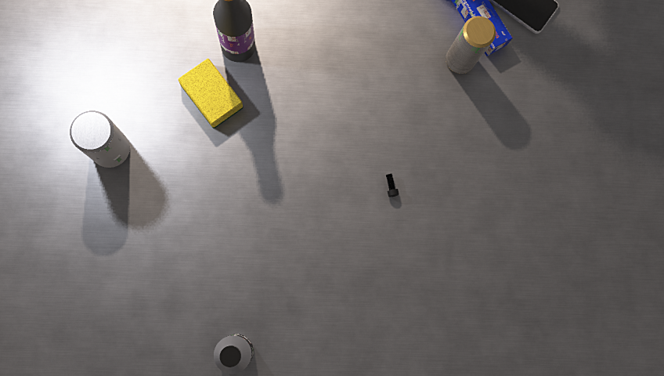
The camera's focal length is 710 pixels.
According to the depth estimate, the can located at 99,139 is 42.3 inches from the camera.
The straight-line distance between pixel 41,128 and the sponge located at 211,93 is 11.5 inches.
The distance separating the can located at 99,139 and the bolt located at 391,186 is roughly 18.7 inches.
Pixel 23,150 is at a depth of 46.7 inches.
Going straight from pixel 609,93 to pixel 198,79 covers 28.6 inches.
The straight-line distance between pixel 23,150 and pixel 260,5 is 18.6 inches.
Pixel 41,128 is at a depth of 47.0 inches.
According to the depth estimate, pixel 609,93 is 50.1 inches from the camera.
